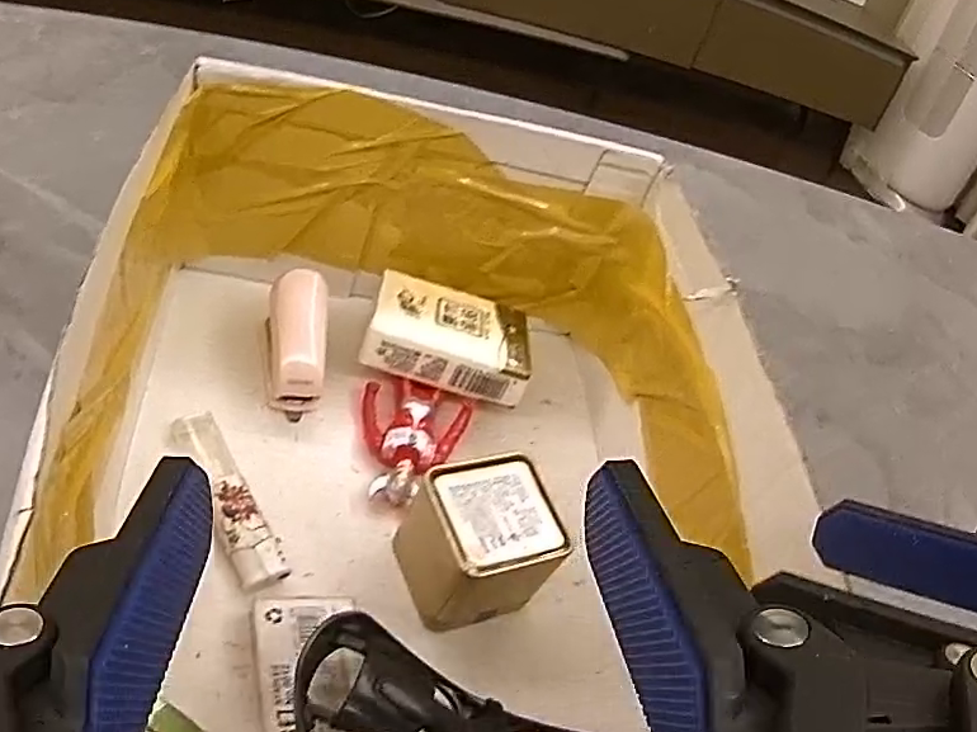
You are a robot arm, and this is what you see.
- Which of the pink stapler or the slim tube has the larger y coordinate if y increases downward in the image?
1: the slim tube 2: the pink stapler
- 1
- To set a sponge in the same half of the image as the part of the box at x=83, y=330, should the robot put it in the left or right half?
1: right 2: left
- 2
